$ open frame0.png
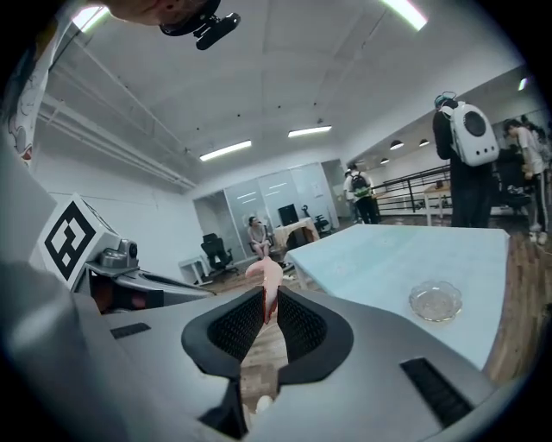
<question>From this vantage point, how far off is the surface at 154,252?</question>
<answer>About 2.02 metres.</answer>
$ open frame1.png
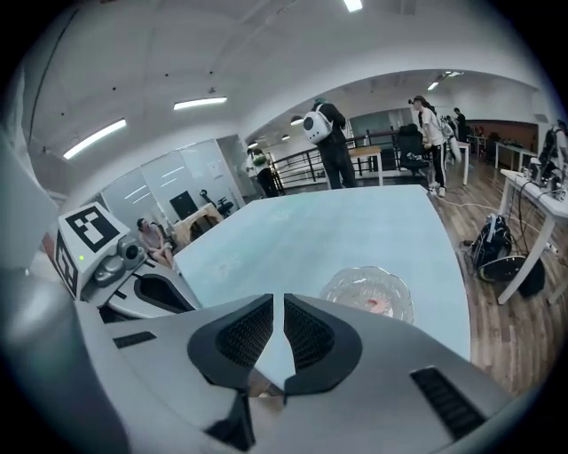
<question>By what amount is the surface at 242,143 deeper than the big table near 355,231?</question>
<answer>About 3.57 metres.</answer>
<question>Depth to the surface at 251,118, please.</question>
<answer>About 3.26 metres.</answer>
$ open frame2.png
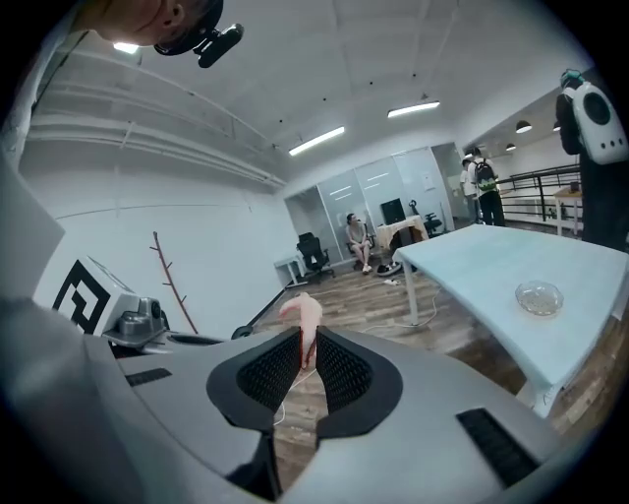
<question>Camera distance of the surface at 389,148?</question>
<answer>About 3.14 metres.</answer>
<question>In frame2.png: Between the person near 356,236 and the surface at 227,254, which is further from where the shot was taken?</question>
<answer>The person near 356,236.</answer>
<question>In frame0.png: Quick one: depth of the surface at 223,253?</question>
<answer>About 2.83 metres.</answer>
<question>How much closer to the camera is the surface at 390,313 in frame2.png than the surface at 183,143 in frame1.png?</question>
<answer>1.23 metres.</answer>
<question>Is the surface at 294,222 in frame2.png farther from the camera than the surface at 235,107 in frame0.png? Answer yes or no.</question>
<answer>Yes.</answer>
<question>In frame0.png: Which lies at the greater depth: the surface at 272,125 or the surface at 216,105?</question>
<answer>The surface at 272,125.</answer>
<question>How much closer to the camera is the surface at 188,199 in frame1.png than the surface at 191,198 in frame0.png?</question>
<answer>1.38 metres.</answer>
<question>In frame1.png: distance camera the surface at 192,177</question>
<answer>About 3.01 metres.</answer>
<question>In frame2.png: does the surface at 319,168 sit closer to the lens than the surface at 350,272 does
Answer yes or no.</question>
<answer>No.</answer>
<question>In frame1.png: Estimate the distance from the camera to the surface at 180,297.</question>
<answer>About 0.12 metres.</answer>
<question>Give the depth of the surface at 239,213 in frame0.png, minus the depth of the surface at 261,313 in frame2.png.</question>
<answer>1.24 metres.</answer>
